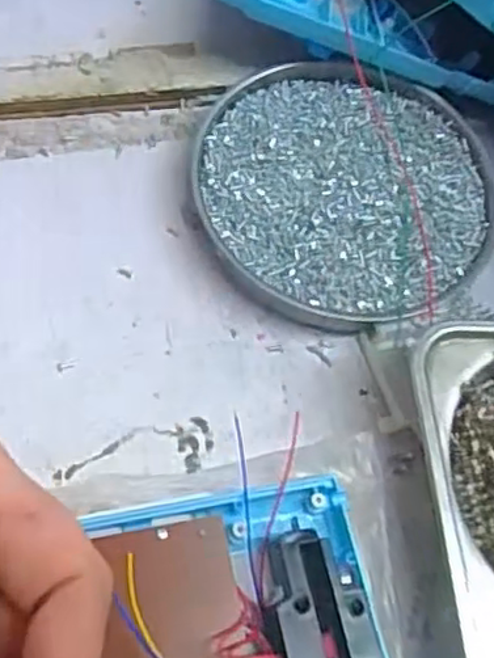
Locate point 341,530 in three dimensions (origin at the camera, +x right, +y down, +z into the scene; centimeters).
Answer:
(3.0, 6.5, 27.2)

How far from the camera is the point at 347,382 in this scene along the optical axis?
0.334m

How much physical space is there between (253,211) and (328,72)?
0.088 meters

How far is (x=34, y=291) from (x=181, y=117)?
119mm

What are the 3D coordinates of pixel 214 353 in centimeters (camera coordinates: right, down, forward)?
(-1.4, 1.0, 33.1)

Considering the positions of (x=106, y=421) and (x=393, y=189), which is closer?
(x=106, y=421)

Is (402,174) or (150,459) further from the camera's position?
(402,174)

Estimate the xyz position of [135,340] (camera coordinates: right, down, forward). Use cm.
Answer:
(-4.8, 0.4, 32.8)

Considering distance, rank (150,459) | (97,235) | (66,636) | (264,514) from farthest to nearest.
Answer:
(97,235), (150,459), (264,514), (66,636)

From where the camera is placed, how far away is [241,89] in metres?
0.358

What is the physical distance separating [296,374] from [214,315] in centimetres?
4.3

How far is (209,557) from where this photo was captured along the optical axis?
0.862 ft

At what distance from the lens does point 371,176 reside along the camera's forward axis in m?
0.360

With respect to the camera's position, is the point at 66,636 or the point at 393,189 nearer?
the point at 66,636

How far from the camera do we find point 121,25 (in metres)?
0.379

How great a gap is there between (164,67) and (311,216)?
0.357 ft

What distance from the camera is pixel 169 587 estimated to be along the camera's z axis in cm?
25.7

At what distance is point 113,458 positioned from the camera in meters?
0.307

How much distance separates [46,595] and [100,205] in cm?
20.6

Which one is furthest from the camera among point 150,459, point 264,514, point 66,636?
point 150,459

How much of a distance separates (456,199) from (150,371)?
0.520 feet

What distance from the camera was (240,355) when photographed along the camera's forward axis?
333 mm

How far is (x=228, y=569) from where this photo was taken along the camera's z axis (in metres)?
0.262
